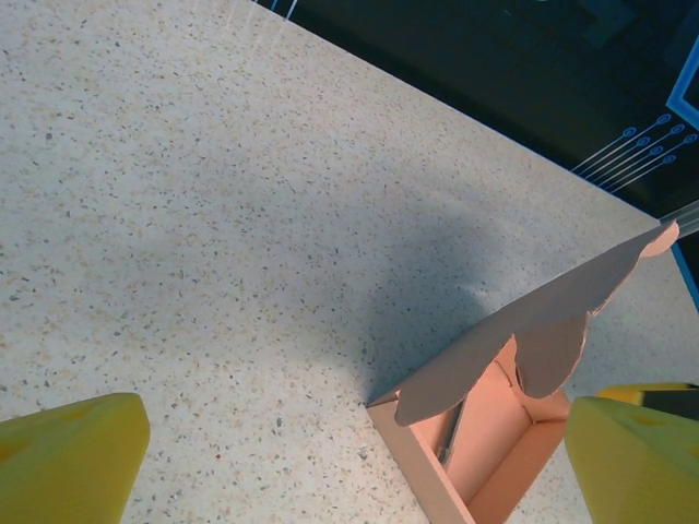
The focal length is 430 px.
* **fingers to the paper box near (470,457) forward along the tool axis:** 6.2 inches
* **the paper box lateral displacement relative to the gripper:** 3.5 inches to the right
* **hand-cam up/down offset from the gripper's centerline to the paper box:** 8.4 inches down
